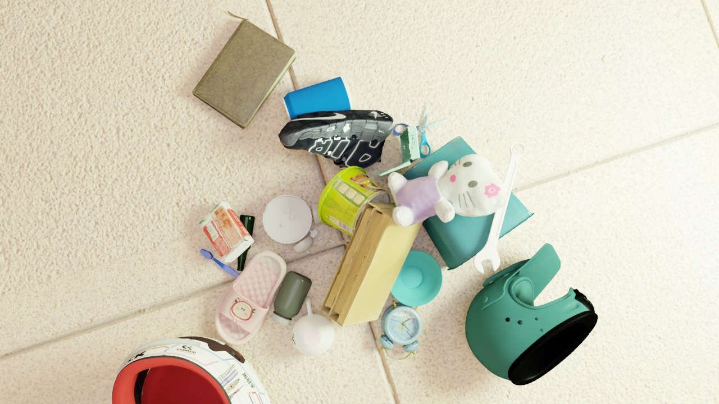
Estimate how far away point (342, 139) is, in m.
1.066
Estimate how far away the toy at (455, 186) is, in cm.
96.2
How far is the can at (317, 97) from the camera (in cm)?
114.3
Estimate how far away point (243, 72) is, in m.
1.146
